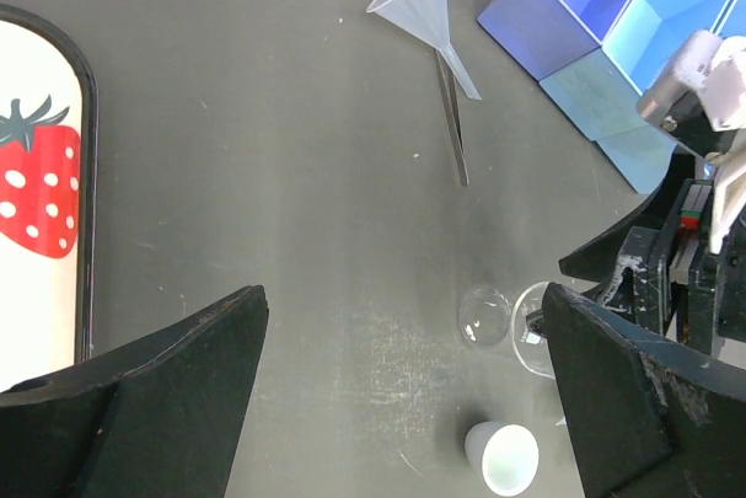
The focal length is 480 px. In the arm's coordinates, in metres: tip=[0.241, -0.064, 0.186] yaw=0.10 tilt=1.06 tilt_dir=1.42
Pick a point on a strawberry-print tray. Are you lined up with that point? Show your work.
Strawberry-print tray: at (47, 84)
Going straight down, the gripper lands at: (297, 299)
Gap right in the image ≈ -0.141 m
Gap up in the image ≈ 0.115 m
Image right, in the arm's axes = (cos(yaw), sin(yaw)) = (cos(0.10), sin(0.10)) = (0.995, 0.100)
Image up, in the arm's axes = (-sin(yaw), cos(yaw)) = (-0.100, 0.995)
Move = gap right · image right + gap up · image up = -0.141 · (0.995, 0.100) + 0.115 · (-0.100, 0.995) = (-0.152, 0.100) m
Goal = tip + move = (0.241, -0.064) + (-0.152, 0.100) = (0.089, 0.036) m
Length of the move = √((-0.152)² + 0.100²) = 0.182 m
Lined up (within 0.02 m)? 0.182 ≥ 0.02, so no
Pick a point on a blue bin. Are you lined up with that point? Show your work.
Blue bin: at (556, 10)
Going straight down, the gripper lands at: (297, 299)
Gap right in the image ≈ 0.156 m
Gap up in the image ≈ 0.196 m
Image right, in the arm's axes = (cos(yaw), sin(yaw)) = (cos(0.10), sin(0.10)) = (0.995, 0.100)
Image up, in the arm's axes = (-sin(yaw), cos(yaw)) = (-0.100, 0.995)
Move = gap right · image right + gap up · image up = 0.156 · (0.995, 0.100) + 0.196 · (-0.100, 0.995) = (0.136, 0.211) m
Goal = tip + move = (0.241, -0.064) + (0.136, 0.211) = (0.377, 0.147) m
Length of the move = √(0.136² + 0.211²) = 0.251 m
Lined up (within 0.02 m)? 0.251 ≥ 0.02, so no
